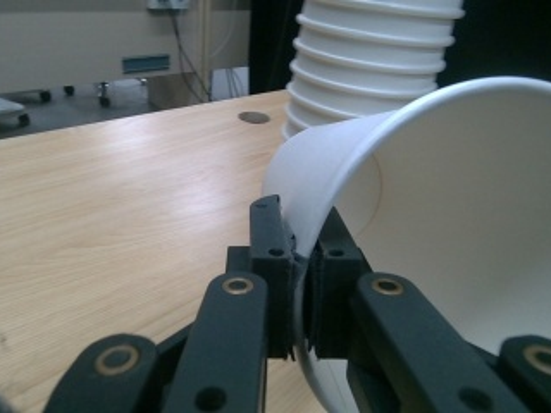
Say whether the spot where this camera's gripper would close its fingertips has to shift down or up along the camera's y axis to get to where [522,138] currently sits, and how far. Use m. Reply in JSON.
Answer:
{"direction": "up", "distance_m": 0.028}

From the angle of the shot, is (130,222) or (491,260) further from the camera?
(130,222)

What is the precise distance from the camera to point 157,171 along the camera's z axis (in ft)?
1.31

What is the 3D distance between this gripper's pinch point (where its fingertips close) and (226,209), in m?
0.25

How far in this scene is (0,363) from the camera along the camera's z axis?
0.20 m

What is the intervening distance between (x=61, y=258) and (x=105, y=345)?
25.8cm

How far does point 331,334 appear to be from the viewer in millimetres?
82

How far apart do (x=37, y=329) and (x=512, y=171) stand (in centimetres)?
26.7

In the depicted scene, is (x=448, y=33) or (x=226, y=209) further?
(x=226, y=209)

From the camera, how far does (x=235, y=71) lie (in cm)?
180.7

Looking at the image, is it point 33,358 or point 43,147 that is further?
point 43,147

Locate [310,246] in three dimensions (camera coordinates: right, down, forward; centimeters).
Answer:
(0.8, 0.9, 8.5)

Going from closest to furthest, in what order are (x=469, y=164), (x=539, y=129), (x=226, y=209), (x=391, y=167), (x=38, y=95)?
(x=539, y=129) < (x=469, y=164) < (x=391, y=167) < (x=226, y=209) < (x=38, y=95)

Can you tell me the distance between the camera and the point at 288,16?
140.2 centimetres

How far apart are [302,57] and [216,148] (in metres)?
0.27

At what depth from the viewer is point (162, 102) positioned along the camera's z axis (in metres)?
1.97

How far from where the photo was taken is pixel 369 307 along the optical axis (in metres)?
0.07

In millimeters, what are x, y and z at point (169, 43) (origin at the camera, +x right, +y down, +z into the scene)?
(-436, -669, 1496)

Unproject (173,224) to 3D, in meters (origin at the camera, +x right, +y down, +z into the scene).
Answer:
(-0.092, 0.016, 0.327)

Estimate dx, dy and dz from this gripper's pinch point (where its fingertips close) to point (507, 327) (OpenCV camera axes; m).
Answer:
(0.087, 0.041, 0.038)

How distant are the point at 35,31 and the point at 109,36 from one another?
245 millimetres

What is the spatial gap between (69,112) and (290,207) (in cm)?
208.8

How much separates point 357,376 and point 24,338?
0.747 feet

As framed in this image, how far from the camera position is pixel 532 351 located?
0.06 meters

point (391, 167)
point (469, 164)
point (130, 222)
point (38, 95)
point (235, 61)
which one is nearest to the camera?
point (469, 164)

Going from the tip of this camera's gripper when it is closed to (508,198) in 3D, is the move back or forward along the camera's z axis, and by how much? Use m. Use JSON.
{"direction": "forward", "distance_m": 0.040}

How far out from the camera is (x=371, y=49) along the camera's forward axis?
7.45 inches
